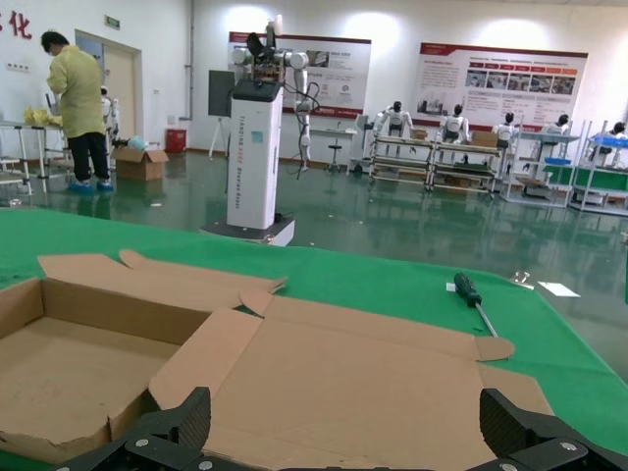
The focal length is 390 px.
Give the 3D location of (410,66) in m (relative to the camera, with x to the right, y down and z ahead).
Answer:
(1.563, -2.839, 6.325)

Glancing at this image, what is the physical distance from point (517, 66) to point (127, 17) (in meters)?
6.132

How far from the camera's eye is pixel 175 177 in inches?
219.69

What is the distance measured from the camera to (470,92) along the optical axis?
6.254 metres

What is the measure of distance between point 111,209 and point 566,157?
6188 mm

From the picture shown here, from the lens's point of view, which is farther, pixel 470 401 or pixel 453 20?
pixel 453 20

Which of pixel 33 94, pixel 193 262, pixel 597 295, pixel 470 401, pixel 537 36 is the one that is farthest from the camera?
pixel 537 36

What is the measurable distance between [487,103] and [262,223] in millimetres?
5235

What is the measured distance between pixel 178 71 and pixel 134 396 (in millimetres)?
7502

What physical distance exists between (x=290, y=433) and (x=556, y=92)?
7.309 metres

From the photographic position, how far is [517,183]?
5894mm

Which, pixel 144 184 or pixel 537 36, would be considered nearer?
pixel 144 184

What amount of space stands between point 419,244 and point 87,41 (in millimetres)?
5577

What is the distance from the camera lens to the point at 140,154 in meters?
5.235

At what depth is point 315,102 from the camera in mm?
2790

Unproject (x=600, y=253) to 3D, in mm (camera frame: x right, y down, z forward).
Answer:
(2786, 156, 3731)

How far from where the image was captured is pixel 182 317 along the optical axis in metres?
0.448

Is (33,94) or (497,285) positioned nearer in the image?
(497,285)

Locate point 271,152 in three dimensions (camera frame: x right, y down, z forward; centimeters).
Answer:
(-29.3, -55.8, 252.0)

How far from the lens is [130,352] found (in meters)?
0.432

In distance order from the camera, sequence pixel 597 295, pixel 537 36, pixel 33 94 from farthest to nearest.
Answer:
pixel 537 36
pixel 33 94
pixel 597 295

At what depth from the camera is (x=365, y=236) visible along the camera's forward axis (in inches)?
141.80

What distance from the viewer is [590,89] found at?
5918 mm
